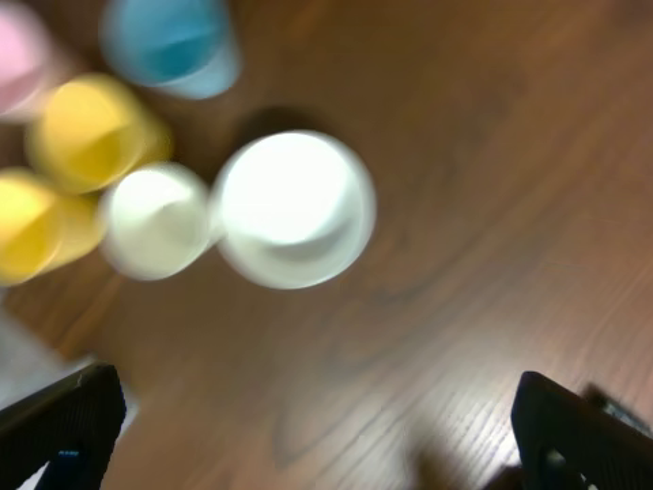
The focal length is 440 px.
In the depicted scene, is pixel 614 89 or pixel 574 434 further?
pixel 614 89

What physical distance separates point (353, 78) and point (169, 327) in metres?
0.278

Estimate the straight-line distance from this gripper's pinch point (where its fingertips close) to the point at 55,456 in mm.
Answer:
48

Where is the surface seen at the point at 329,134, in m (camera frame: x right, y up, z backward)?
(0.002, 0.096, -0.384)

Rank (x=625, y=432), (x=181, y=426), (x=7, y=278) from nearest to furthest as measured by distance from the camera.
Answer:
1. (x=625, y=432)
2. (x=7, y=278)
3. (x=181, y=426)

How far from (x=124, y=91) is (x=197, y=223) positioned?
0.162m

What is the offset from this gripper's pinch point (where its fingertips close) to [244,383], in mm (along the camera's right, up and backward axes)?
(-73, -92, -308)

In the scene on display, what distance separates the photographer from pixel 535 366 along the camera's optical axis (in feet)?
1.274

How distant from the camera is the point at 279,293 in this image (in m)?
0.396

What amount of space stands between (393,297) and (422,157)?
124 mm

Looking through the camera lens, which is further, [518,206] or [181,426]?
[181,426]

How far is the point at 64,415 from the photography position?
0.243ft

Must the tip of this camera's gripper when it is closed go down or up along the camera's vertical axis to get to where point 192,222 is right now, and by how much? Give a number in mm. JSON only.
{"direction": "up", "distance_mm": 51}

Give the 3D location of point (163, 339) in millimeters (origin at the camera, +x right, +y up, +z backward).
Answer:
(-152, -88, -405)

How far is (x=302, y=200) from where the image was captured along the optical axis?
387 mm

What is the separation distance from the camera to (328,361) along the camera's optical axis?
398mm

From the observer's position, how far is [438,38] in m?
0.372

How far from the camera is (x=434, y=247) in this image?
386 millimetres

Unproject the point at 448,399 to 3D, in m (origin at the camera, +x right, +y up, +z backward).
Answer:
(0.107, -0.137, -0.394)

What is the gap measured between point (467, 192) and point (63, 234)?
32.1 cm

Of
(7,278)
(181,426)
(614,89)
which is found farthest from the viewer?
(181,426)

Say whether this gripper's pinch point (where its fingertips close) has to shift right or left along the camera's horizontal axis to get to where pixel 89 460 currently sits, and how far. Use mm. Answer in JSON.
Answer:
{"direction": "left", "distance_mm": 42}

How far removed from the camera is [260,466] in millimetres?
408

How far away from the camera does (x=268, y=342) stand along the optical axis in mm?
399

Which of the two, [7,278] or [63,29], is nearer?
[7,278]

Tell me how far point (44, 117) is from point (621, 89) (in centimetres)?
45.1

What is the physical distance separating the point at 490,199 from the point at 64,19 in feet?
1.353
